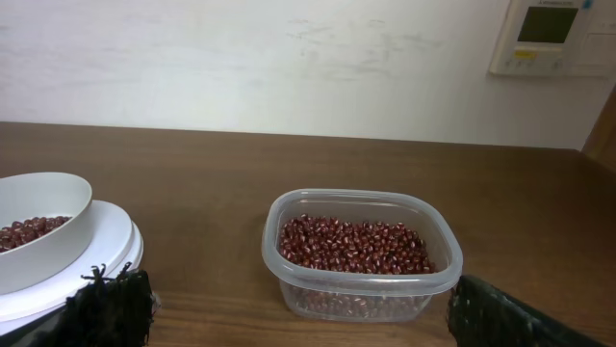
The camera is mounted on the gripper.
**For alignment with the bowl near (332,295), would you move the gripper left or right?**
right

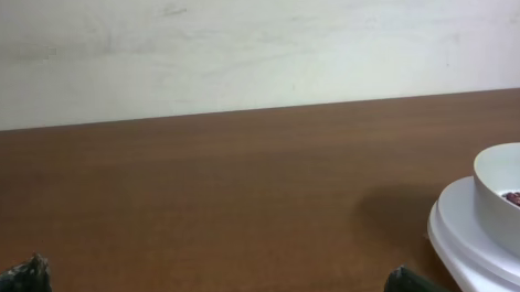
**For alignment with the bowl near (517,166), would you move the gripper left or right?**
right

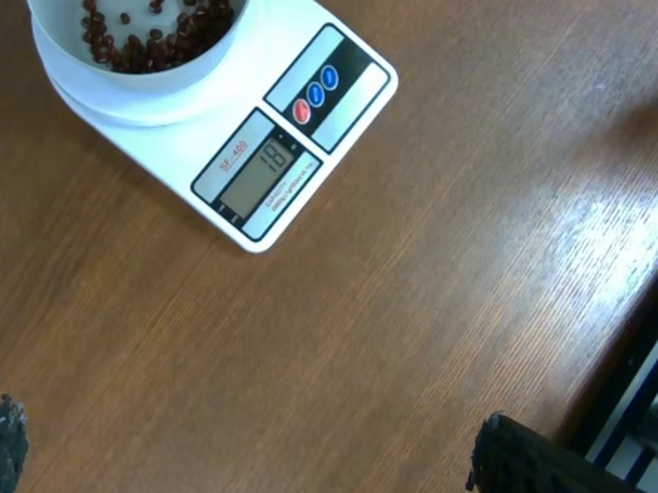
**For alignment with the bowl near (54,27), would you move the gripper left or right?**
left

